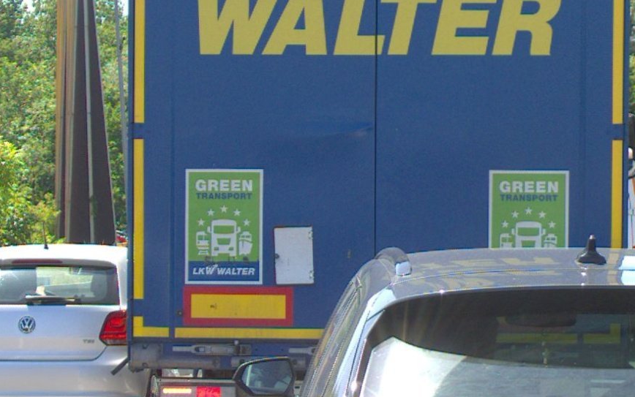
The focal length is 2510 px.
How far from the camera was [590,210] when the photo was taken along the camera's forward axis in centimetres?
1258

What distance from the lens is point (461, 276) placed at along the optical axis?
6348 millimetres

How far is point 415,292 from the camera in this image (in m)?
5.90

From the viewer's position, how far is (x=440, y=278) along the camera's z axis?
6.50 meters

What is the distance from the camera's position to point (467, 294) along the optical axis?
6.03 meters

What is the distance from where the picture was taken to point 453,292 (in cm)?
585

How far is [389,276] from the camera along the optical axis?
6506 millimetres

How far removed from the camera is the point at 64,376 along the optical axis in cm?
1718
